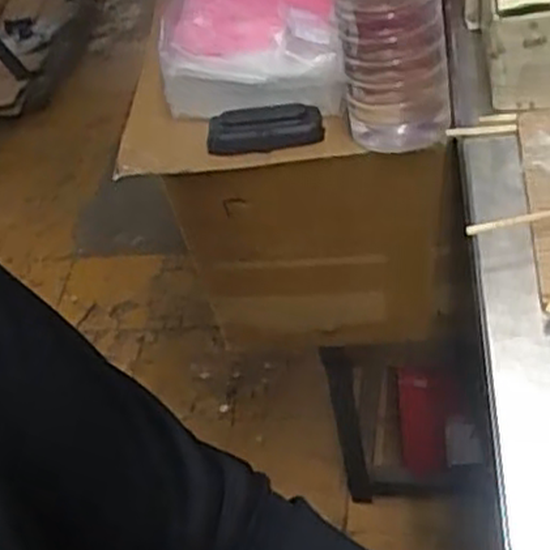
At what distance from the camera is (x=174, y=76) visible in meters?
0.797

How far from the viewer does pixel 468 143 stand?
62.1cm

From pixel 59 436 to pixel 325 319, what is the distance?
2.279 ft

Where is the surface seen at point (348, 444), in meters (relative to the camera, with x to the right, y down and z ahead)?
(0.107, 0.247, 1.218)

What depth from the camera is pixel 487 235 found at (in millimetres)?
529

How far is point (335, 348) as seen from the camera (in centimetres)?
100.5

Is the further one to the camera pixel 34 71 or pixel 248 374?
pixel 34 71

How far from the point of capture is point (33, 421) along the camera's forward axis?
248mm

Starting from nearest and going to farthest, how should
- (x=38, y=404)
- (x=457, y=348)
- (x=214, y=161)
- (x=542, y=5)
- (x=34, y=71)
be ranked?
(x=38, y=404)
(x=542, y=5)
(x=214, y=161)
(x=457, y=348)
(x=34, y=71)

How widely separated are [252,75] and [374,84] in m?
0.127

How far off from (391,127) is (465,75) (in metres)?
0.082

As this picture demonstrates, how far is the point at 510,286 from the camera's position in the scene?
526mm

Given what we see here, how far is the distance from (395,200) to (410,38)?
0.174 meters

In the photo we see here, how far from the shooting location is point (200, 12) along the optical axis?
34.12 inches

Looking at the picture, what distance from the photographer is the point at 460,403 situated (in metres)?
1.120

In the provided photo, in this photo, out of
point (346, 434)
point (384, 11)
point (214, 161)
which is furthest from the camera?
point (346, 434)

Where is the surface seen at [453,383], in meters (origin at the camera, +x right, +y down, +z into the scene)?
(0.233, 0.141, 1.083)

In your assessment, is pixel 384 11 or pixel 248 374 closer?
pixel 384 11

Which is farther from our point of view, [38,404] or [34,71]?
[34,71]

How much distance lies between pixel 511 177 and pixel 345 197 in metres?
0.211

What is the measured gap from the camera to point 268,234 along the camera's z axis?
33.58 inches

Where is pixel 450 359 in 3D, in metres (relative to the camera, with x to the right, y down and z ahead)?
(0.218, 0.106, 1.038)
